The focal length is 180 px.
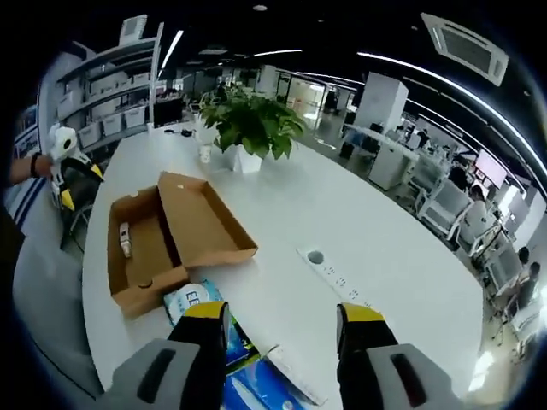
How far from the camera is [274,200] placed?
0.582 meters

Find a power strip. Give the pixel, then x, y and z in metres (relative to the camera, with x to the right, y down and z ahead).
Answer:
(342,278), at (0.142, 0.138, 0.397)

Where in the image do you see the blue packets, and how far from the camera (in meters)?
(189, 295), 0.242 meters

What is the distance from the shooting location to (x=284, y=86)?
5.035 meters

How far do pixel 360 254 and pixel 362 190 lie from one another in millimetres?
422

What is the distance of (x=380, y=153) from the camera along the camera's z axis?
8.412ft

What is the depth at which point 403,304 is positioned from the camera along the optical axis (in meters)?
0.350

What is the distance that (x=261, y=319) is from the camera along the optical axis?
29.8 centimetres

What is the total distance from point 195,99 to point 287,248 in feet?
20.690

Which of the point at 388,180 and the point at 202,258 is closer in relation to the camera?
the point at 202,258

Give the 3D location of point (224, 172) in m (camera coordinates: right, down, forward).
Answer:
(-0.229, -0.185, 0.668)

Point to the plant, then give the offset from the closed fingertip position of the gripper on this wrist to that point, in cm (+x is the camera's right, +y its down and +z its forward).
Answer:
[252,123], offset (-11.0, -37.2, 39.9)

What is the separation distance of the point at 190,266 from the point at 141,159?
2.672ft

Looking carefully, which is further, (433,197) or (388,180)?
(388,180)

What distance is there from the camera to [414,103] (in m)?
3.790

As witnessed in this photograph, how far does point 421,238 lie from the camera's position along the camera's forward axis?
0.581 m

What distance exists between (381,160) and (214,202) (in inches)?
117.10

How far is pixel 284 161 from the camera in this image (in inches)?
32.98

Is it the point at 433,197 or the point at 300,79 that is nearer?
the point at 433,197

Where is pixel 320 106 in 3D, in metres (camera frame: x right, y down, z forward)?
(1.264, -3.750, 5.008)
